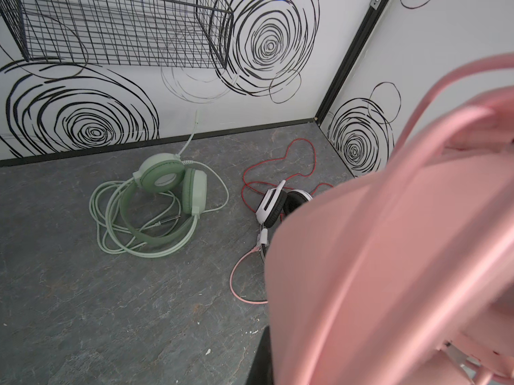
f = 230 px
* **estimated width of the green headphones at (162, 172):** 16.8 centimetres
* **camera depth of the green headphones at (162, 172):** 50.8 centimetres
